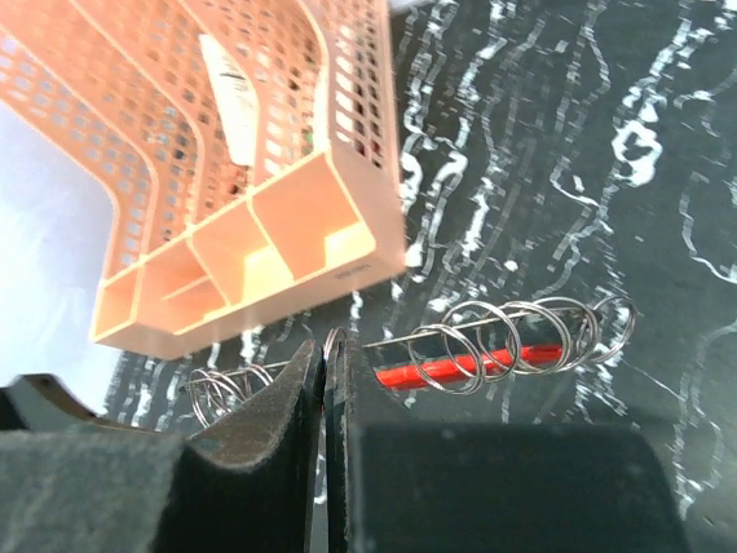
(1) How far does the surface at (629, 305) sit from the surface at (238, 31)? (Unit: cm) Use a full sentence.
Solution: distance from the surface at (238, 31) to the surface at (629, 305) is roughly 38.5 centimetres
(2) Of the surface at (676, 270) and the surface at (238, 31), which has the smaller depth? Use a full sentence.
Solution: Of the two, the surface at (676, 270) and the surface at (238, 31), the one nearest the camera is the surface at (676, 270).
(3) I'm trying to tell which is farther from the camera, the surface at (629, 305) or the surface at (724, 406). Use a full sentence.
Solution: Comparing how far the surface at (629, 305) and the surface at (724, 406) are from the camera, the farther is the surface at (629, 305).
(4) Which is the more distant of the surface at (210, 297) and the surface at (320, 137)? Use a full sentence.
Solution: Given the surface at (210, 297) and the surface at (320, 137), the farther one from the lens is the surface at (210, 297).
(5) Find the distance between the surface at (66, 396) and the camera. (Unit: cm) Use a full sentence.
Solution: The camera depth at the surface at (66, 396) is 25.1 centimetres.
